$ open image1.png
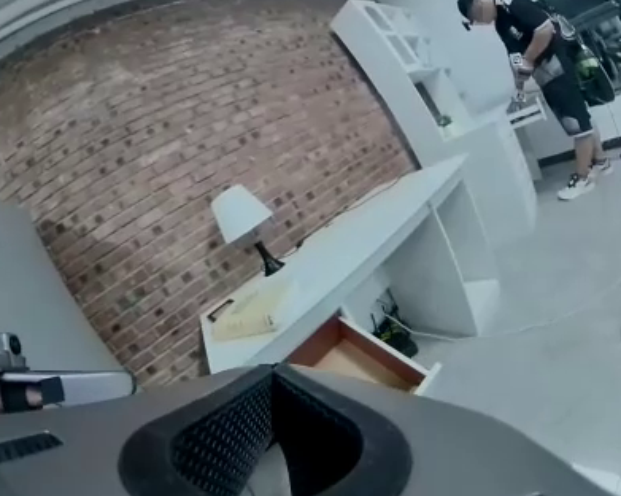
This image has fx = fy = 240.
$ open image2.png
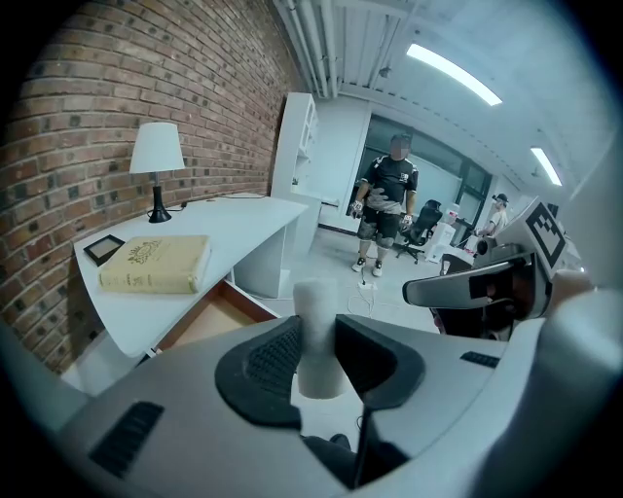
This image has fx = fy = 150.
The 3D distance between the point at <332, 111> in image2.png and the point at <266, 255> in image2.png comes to 293.9 centimetres.
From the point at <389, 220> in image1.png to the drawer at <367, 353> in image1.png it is 40.9 centimetres.
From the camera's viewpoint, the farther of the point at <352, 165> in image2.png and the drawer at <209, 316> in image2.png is the point at <352, 165> in image2.png.
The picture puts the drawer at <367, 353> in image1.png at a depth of 64.1 centimetres.
